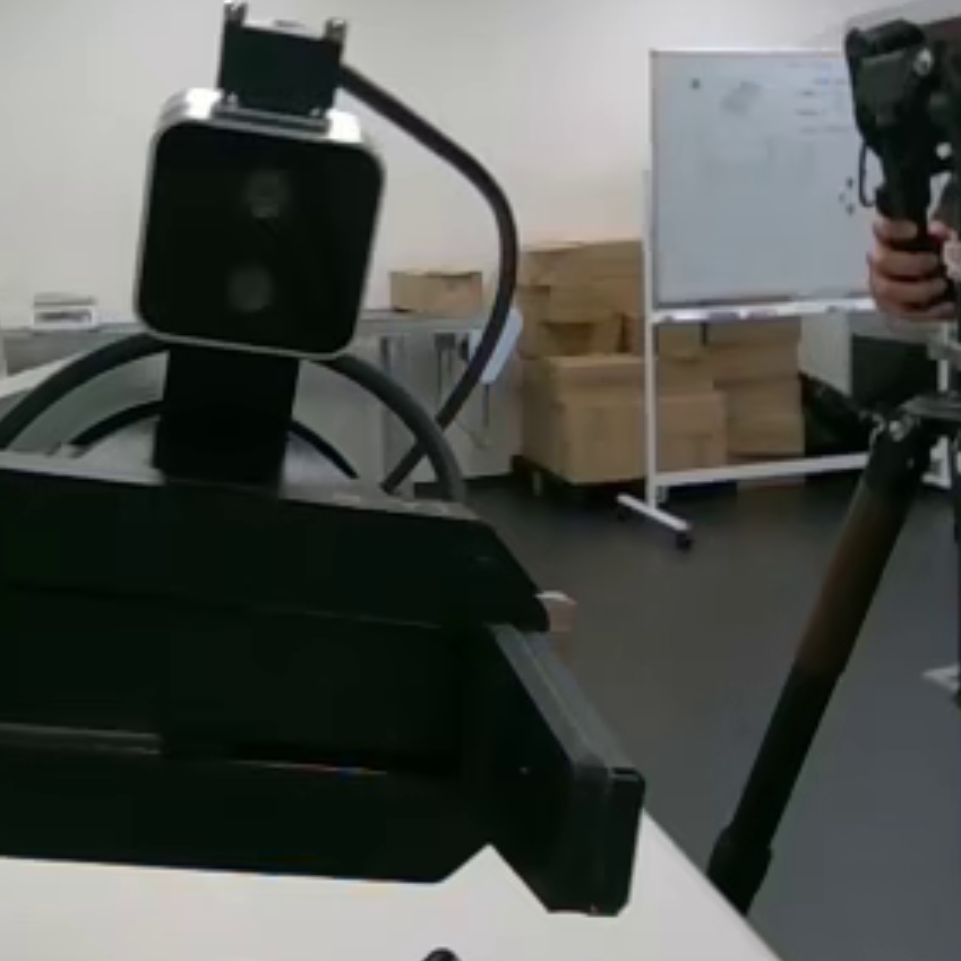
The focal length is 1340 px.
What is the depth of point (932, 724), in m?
3.086
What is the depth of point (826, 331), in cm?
588.6
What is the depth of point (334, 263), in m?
0.237
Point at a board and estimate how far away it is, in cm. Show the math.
Location: (745, 174)
Endpoints: (758, 52), (758, 297)
Span in the image = 297 - 52 = 245 px
Actual span ≈ 90.1 cm
Depth = focal length · actual span / span in the image = 1340 · 90.1 / 245 = 492.8 cm
